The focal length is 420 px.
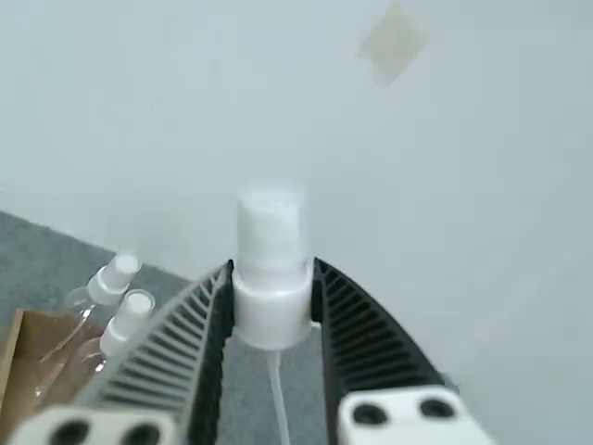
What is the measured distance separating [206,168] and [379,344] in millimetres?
471

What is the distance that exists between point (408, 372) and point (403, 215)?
57.0 centimetres

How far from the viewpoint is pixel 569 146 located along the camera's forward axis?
23.52 inches

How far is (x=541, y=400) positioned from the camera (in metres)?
0.760

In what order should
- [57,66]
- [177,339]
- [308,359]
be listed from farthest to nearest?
[308,359] → [57,66] → [177,339]

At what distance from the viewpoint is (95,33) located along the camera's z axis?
1.410 ft

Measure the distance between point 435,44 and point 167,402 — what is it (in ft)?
1.713

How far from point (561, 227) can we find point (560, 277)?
0.441ft

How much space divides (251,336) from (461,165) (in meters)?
0.552

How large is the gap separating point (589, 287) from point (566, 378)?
0.166 meters

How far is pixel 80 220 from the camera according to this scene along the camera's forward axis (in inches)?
21.23

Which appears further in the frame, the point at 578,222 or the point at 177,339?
the point at 578,222

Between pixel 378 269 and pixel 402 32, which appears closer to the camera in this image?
pixel 402 32

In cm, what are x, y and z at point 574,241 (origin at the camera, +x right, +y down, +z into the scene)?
(47.7, 2.7, 71.3)

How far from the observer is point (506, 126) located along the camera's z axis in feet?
1.869

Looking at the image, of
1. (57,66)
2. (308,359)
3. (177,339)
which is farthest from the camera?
(308,359)

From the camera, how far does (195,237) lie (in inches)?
23.26

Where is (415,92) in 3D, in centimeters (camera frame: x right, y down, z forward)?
(15.3, -16.8, 52.9)

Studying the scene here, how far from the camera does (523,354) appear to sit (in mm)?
803

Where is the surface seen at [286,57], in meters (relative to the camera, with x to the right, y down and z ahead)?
(-0.008, -0.192, 0.480)

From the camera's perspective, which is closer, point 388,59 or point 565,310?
point 388,59

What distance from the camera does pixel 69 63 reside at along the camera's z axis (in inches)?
17.31

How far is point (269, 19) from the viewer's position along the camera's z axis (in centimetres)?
45.4
